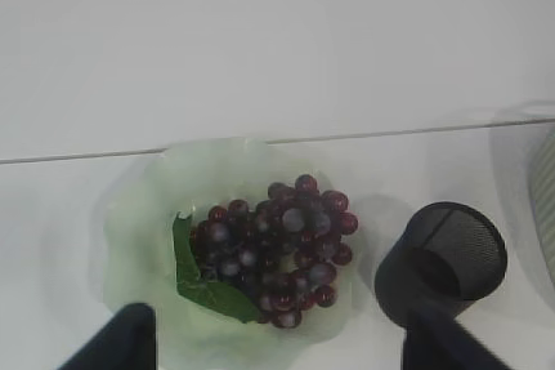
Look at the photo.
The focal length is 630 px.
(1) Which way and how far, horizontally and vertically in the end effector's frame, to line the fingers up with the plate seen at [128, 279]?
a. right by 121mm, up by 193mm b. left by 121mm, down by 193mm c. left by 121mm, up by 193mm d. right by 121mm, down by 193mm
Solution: b. left by 121mm, down by 193mm
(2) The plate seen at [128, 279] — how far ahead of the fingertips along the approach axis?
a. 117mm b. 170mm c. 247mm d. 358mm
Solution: d. 358mm
